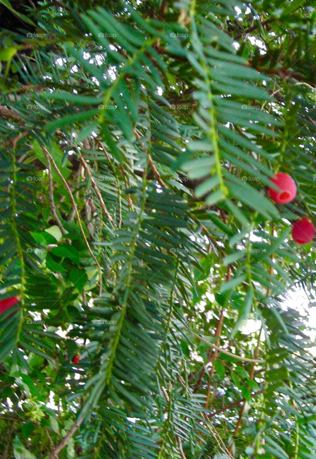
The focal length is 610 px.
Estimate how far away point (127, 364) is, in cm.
19.9
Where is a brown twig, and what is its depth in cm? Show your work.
Position in the image: (78, 216)
Edges: (41, 145), (101, 292)
Size in the image = √((101 − 41)² + (292 − 145)²) = 159 px
Real size ≈ 7.7 cm
Distance = focal length × real size / size in the image = 610 × 7.7 / 159 = 29.5 cm
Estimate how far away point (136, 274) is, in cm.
20.9
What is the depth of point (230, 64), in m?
0.17
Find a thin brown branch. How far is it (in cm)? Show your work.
Position in the image: (52, 196)
Edges: (44, 149), (64, 235)
Size in the image = √((64 − 44)² + (235 − 149)²) = 88 px
Real size ≈ 4.6 cm
Distance = focal length × real size / size in the image = 610 × 4.6 / 88 = 31.9 cm
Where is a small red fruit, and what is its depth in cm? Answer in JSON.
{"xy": [284, 189], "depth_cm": 18.8}
